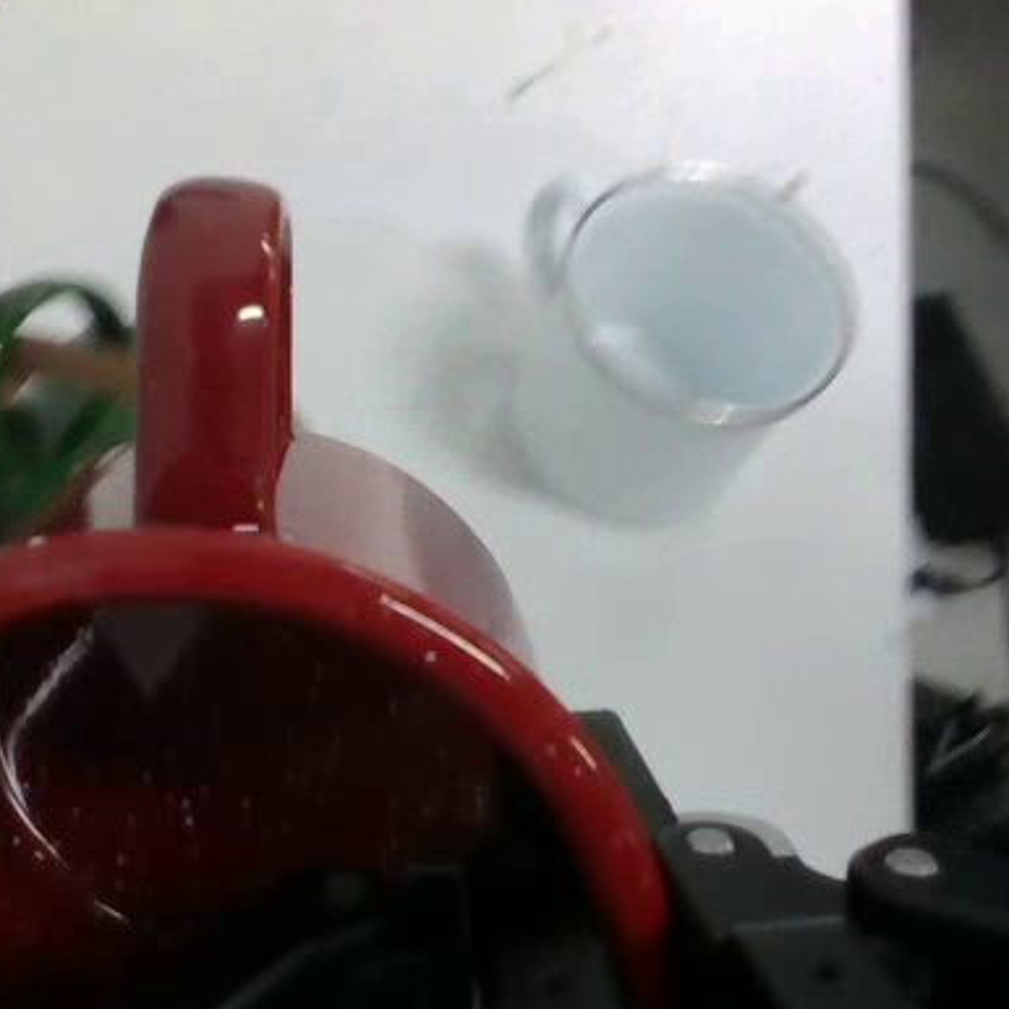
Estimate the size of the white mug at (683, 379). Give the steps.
Real span ≈ 10.4 cm
Opposite edges: (675, 519), (696, 166)
Span in the image = √((696 - 675)² + (519 - 166)²) = 354 px
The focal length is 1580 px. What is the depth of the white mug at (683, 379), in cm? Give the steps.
Distance from the camera = focal length · real span / span in the image = 1580 · 10.4 / 354 = 46.4 cm
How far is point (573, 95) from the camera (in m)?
0.563
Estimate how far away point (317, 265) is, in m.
0.516
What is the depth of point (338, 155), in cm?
53.5
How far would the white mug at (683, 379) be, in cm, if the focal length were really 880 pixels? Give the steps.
Distance from the camera = focal length · real span / span in the image = 880 · 10.4 / 354 = 25.9 cm
